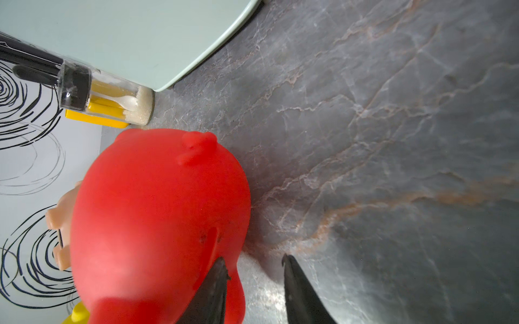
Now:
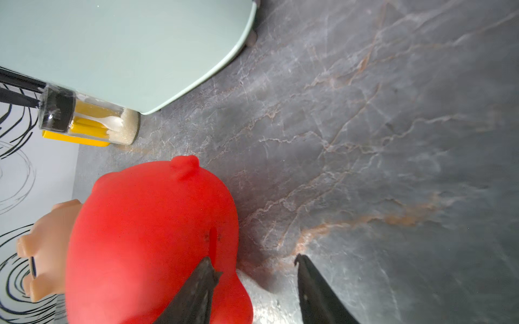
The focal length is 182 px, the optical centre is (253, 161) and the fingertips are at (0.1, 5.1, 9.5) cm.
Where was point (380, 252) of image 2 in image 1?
[428, 238]
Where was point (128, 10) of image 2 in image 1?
out of view
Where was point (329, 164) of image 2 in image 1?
[362, 133]
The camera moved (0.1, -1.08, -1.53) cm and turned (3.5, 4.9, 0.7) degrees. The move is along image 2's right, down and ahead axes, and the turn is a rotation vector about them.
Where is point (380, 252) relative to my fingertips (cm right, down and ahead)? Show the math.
In image 1: (428, 238)
Lens distortion: small
Without the rotation = (428, 238) rotated by (-3.5, -4.9, -0.7) degrees = (405, 243)
Parallax in x = 405 - 380 = 25 px
Pixels from centre = 405 - 253 = 152 px
Depth = (focal length × move right - pixels from centre × move ahead) / parallax = (182 × 0.1 - 152 × (-1.53)) / 25 = (18.2 - (-232.56)) / 25 = 250.76 / 25 = 10.0 cm
Right of the camera ≈ 7.0 cm
Down from the camera ≈ 4.7 cm
Offset = (right, down, depth) - fingertips = (7.0, 4.7, 10.0) - (0.1, 5.1, 9.5) = (6.9, -0.4, 0.5) cm
If I closed now, would that point be between the fingertips? no
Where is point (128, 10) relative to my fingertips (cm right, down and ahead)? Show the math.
In image 1: out of view, so can't triangulate
Depth by eye ≈ 11.9 cm
Right of the camera ≈ -8.2 cm
Down from the camera ≈ -9.3 cm
Offset = (right, down, depth) - fingertips = (-8.2, -9.3, 11.9) - (0.1, 5.1, 9.5) = (-8.3, -14.4, 2.4) cm
If I closed now, would that point be between the fingertips? no
